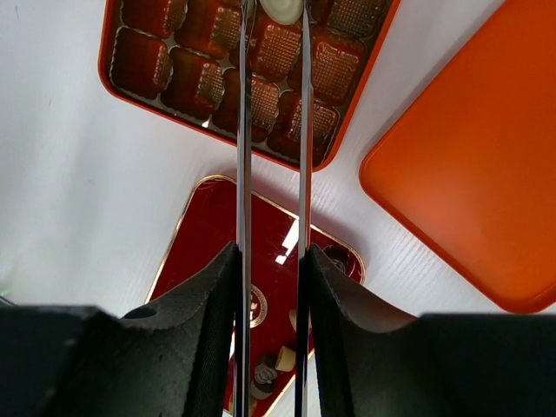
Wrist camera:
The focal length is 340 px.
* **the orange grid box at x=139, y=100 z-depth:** 24.9 cm
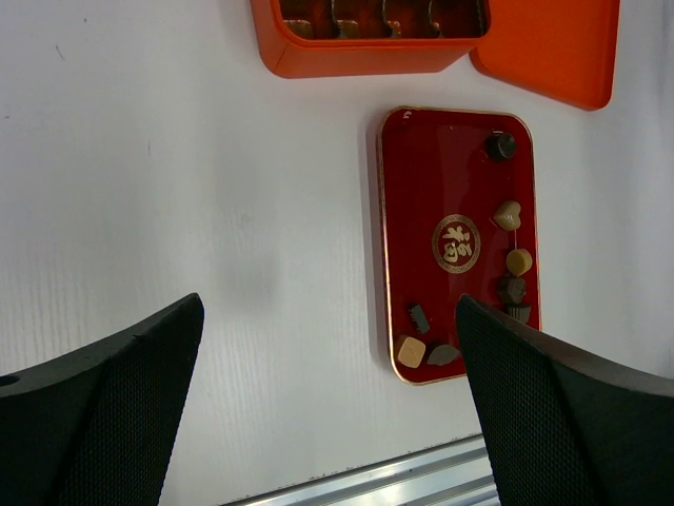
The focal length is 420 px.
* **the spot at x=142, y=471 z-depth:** 10.3 cm
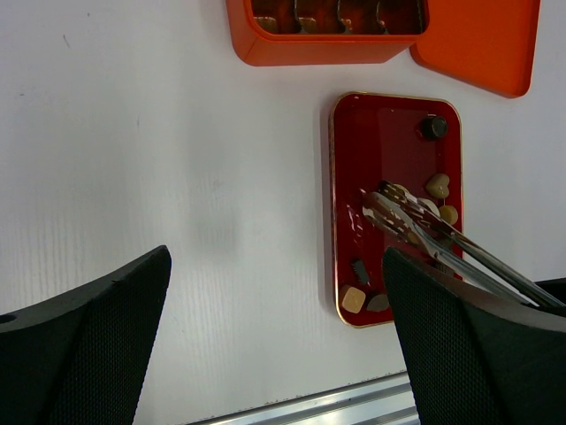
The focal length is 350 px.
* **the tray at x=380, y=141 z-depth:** 37.7 cm
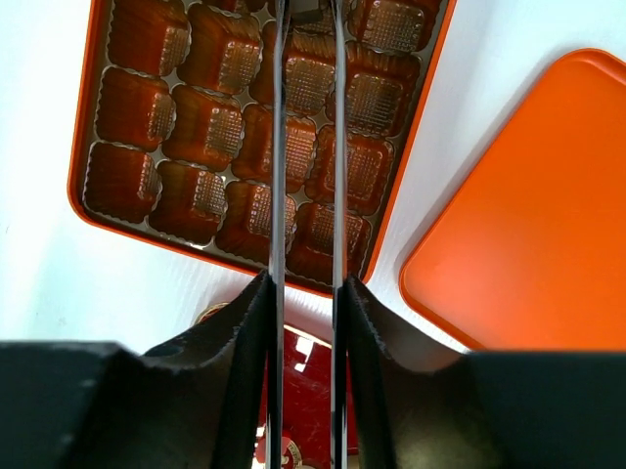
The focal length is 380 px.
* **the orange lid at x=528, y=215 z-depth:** 23.9 cm
